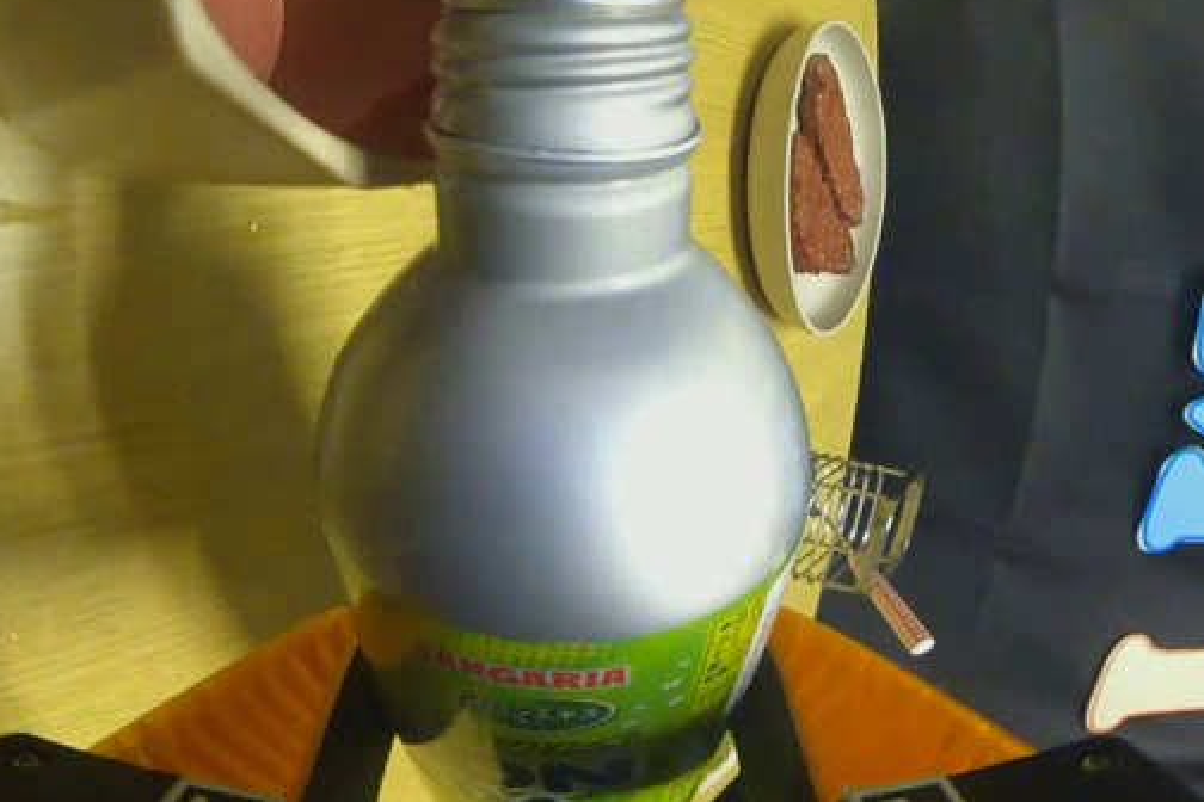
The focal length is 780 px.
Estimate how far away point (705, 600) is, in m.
0.080
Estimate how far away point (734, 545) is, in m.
0.081
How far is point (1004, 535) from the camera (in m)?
0.680
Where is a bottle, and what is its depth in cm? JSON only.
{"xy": [560, 409], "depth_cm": 7.6}
